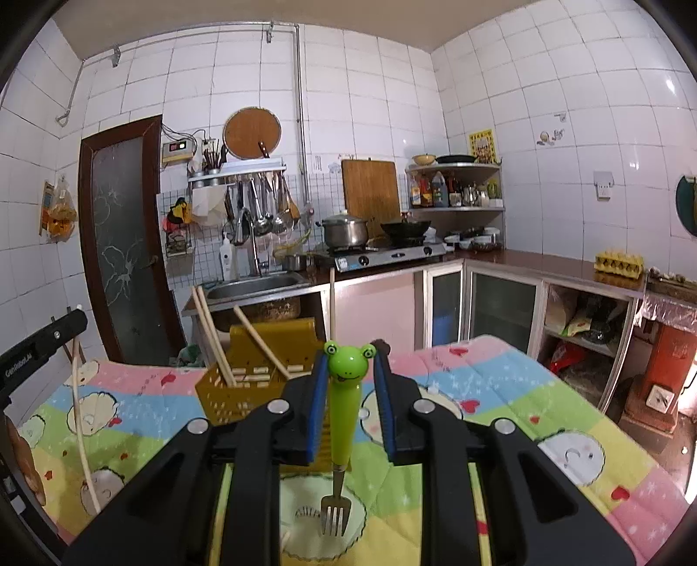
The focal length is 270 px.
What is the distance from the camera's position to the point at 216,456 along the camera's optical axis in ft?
0.204

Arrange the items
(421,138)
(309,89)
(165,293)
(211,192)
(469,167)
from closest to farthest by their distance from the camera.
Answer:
(211,192) < (165,293) < (309,89) < (469,167) < (421,138)

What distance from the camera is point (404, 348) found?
60.86 inches

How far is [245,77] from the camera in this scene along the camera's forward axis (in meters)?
1.290

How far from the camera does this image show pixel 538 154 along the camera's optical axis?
1340 millimetres

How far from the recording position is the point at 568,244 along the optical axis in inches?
51.62

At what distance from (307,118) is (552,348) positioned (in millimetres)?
2103

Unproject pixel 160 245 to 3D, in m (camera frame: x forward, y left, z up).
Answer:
(1.314, 1.143, 0.245)

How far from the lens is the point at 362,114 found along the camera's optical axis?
5.569 feet

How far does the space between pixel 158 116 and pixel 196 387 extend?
1803 mm

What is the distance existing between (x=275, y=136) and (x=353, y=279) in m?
1.064

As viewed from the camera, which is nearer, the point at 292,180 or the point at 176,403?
the point at 176,403

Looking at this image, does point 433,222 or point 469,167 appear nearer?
point 469,167

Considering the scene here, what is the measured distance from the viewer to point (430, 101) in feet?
6.313

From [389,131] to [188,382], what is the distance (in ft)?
6.722

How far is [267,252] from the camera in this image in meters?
1.564

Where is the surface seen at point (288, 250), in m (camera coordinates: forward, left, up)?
(1.609, 0.373, 0.214)
